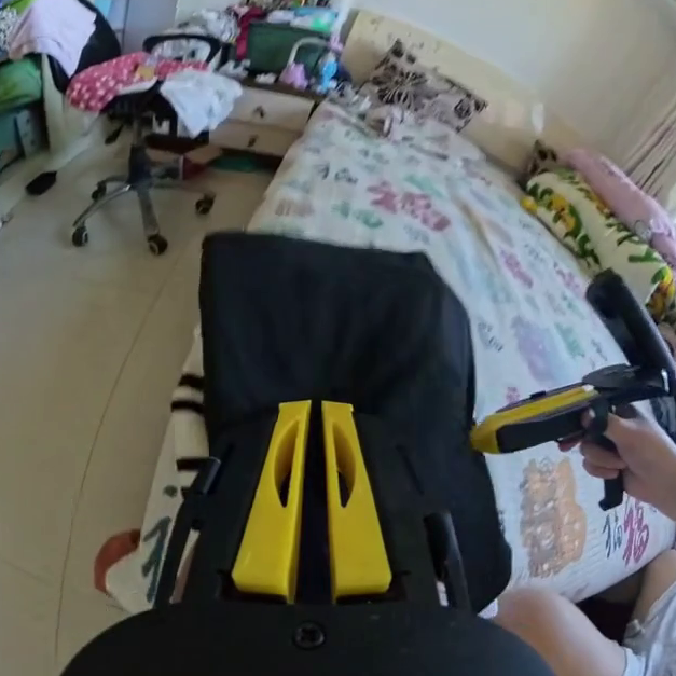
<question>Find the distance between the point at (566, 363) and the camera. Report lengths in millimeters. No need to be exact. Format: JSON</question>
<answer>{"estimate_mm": 452}</answer>
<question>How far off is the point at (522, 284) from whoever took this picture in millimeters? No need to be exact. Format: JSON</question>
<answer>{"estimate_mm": 565}</answer>
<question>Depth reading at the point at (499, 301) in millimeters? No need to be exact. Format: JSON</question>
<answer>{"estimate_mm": 470}</answer>
